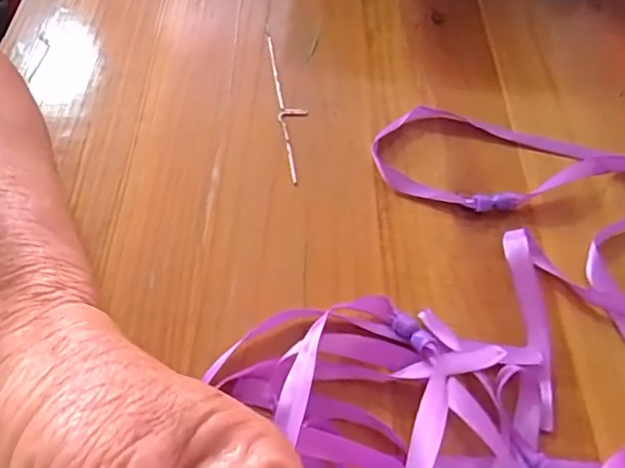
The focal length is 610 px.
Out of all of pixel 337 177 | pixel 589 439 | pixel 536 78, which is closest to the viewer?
pixel 589 439

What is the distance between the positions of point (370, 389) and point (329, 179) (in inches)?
4.24

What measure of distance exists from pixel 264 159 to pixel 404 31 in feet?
0.475

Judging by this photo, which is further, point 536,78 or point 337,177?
point 536,78

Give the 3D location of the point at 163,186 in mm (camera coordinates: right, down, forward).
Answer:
(-76, -25, 302)

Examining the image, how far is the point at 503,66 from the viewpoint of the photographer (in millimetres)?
374

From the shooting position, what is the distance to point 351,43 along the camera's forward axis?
1.220 feet

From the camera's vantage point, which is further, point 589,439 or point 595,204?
point 595,204

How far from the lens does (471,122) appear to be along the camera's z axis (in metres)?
0.346

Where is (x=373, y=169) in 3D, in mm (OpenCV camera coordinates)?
(31, -35, 318)

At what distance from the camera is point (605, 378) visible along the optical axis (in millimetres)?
281

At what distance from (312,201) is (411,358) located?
0.090 m

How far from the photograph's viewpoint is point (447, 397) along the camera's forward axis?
0.250 m

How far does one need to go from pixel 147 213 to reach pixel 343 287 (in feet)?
0.331

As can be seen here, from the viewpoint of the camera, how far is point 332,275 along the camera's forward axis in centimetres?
28.8

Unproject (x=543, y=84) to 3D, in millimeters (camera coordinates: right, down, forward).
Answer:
(137, -91, 372)

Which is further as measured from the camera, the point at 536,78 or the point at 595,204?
the point at 536,78

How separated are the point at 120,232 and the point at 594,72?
11.67 inches

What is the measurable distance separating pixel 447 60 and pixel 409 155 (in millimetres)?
85

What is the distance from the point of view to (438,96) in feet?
1.198

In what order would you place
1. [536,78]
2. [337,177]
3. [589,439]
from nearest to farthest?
[589,439] < [337,177] < [536,78]

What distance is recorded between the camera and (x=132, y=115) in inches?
12.80

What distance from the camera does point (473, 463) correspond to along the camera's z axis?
24.9 centimetres
